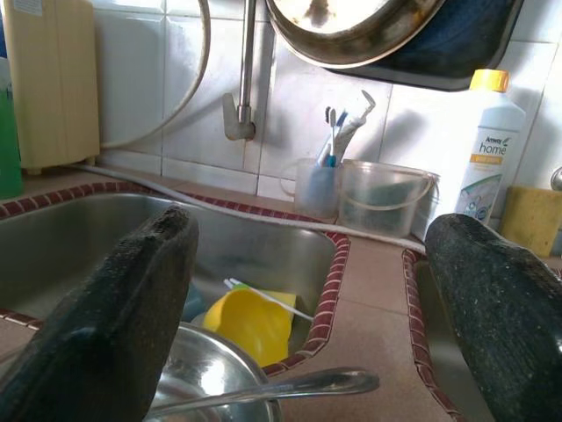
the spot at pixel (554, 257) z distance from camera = 19.5 in
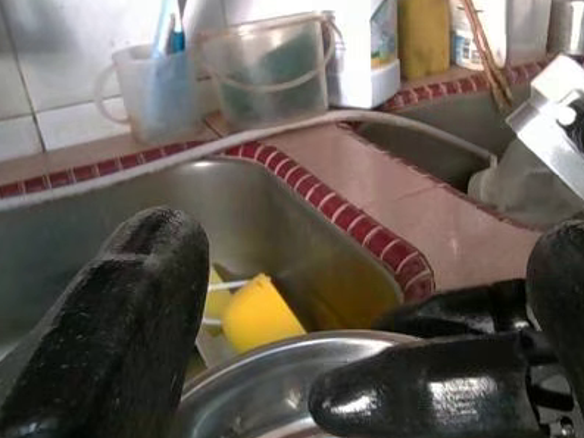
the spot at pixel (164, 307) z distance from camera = 3.1 in
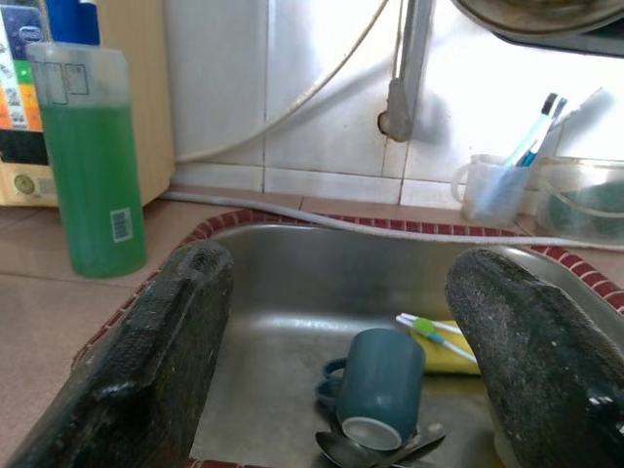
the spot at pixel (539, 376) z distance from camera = 2.7 in
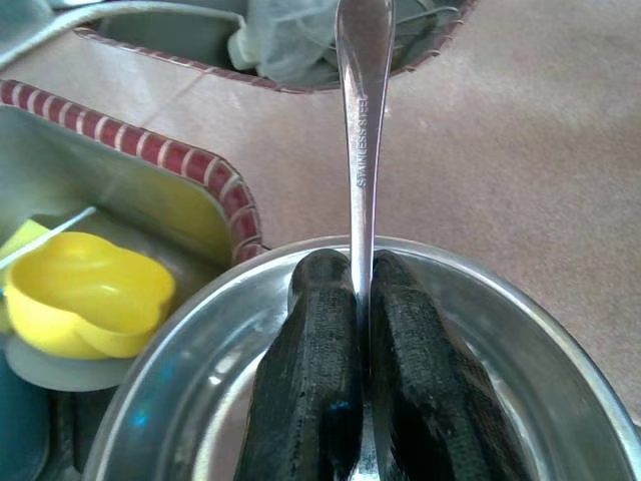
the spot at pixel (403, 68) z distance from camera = 9.9 in
